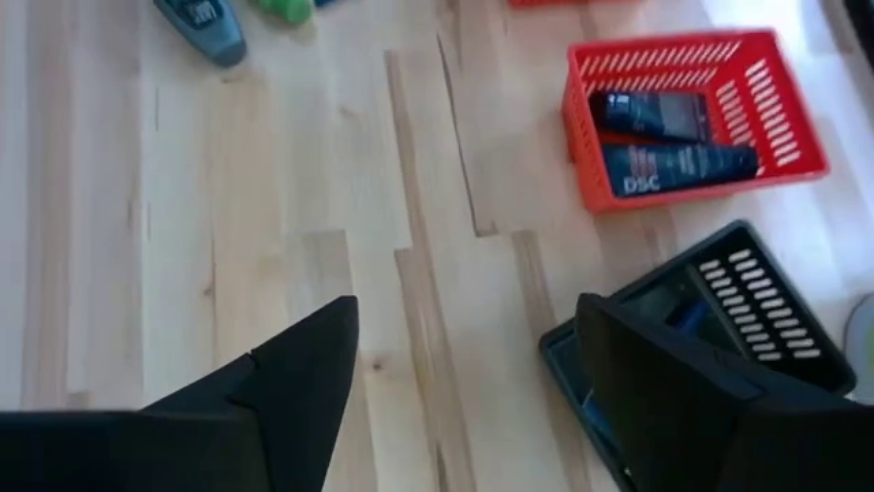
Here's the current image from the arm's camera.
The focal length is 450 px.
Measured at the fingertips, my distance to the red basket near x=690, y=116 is 12.1 inches.
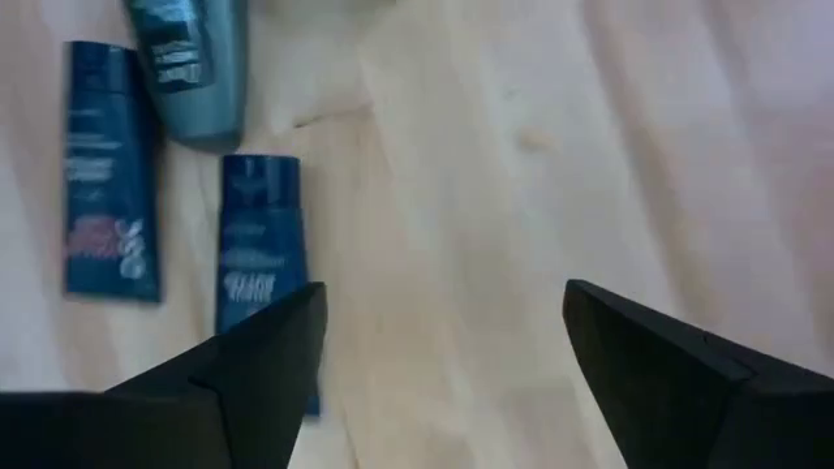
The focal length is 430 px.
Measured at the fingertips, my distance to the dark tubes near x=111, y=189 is 5.5 inches.
